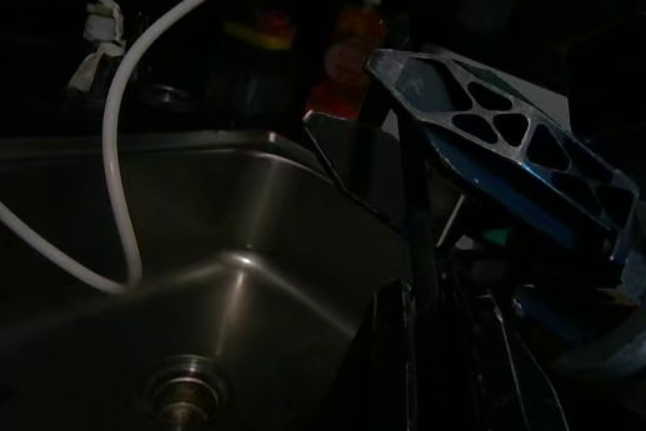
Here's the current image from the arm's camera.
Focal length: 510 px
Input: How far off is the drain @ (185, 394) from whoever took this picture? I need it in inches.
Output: Depth: 20.9 in.
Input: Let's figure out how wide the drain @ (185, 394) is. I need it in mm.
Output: Around 81 mm across.
